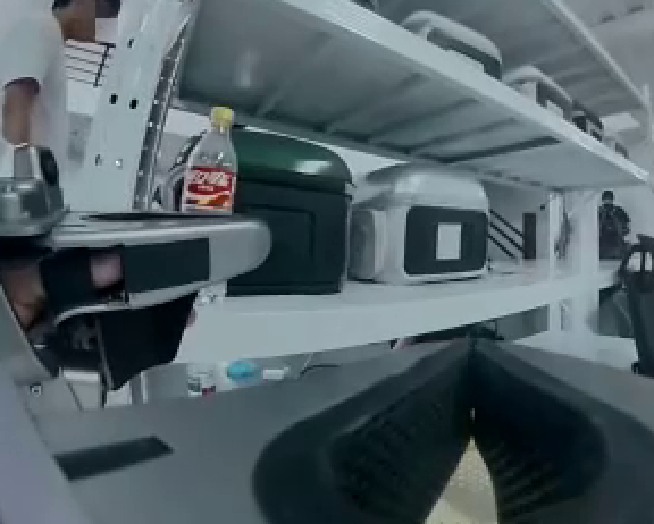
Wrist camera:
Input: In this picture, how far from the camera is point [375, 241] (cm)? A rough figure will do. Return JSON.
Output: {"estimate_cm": 68}
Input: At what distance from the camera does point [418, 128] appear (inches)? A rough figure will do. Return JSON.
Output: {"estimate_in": 36}
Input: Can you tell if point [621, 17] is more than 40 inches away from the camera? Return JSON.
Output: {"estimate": true}
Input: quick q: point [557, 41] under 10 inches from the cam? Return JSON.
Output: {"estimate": false}
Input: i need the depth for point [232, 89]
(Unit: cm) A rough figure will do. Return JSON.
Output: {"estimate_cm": 80}
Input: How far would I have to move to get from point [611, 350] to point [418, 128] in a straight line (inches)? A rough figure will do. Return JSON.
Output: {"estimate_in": 51}
